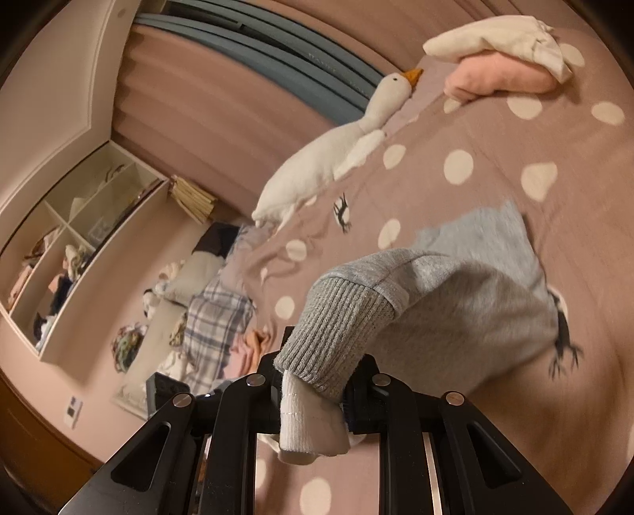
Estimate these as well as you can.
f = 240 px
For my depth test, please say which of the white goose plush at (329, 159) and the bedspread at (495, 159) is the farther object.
white goose plush
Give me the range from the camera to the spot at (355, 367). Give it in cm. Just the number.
8.2
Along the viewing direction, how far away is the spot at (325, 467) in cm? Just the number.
25.1
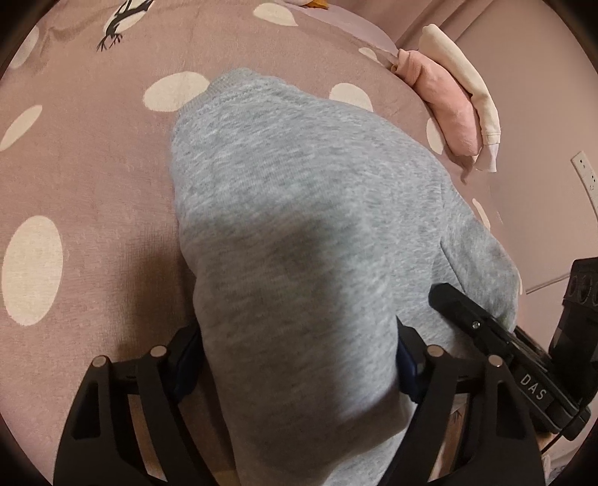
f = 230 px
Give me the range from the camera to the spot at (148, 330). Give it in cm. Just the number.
8.7
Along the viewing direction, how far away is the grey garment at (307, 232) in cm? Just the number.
7.6
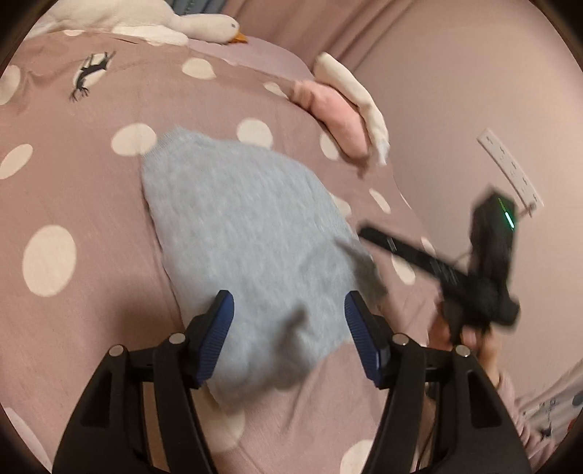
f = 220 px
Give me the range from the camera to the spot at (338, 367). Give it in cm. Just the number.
19.4
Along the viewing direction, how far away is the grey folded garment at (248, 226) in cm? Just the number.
18.0
